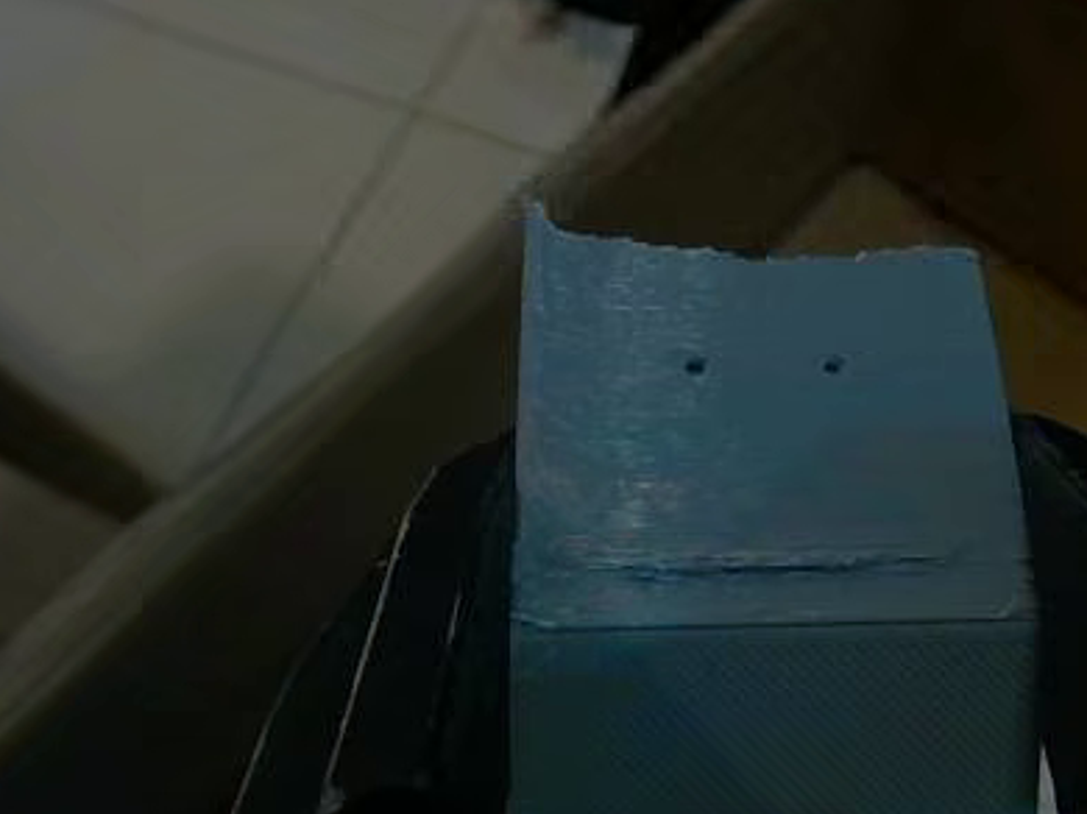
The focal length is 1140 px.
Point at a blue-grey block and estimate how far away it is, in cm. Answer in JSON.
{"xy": [773, 617], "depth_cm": 8.4}
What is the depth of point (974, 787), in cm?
8.7
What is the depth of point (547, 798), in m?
0.084
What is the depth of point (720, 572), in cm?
8.6
